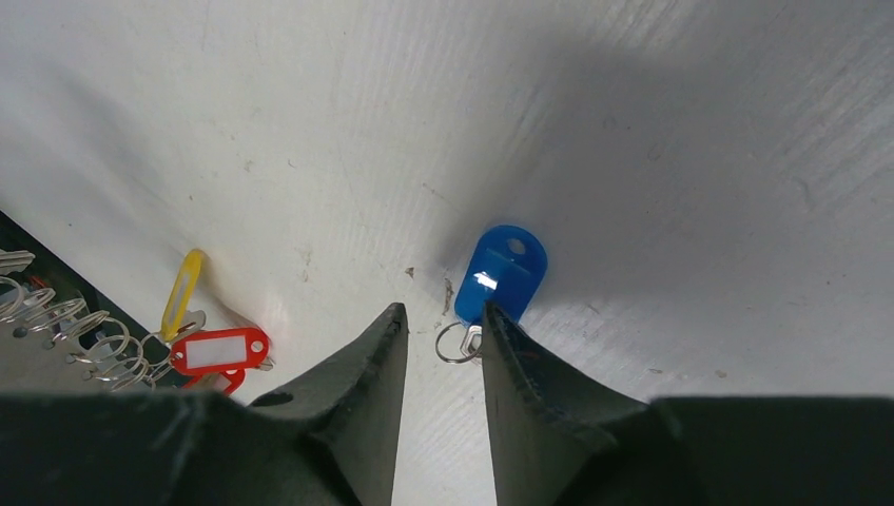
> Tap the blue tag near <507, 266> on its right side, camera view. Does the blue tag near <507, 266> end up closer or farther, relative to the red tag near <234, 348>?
Closer.
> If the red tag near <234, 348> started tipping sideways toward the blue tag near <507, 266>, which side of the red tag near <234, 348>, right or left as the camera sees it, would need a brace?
Right.
